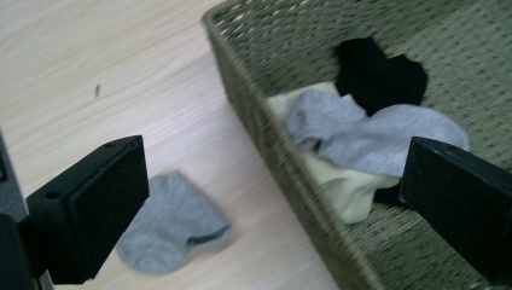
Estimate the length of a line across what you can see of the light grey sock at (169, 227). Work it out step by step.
Actual size ≈ 9.6 cm
Opposite edges: (131, 266), (203, 195)
Size in pixels = √((203 − 131)² + (266 − 195)²) = 101 px
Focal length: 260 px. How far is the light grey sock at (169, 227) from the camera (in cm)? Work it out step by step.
Depth = focal length × actual size ÷ size in pixels = 260 × 9.6 ÷ 101 = 24.7 cm
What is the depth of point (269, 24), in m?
0.224
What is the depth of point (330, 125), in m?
0.217
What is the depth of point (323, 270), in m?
0.247
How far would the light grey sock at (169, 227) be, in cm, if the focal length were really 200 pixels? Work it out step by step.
Depth = focal length × actual size ÷ size in pixels = 200 × 9.6 ÷ 101 = 19.0 cm
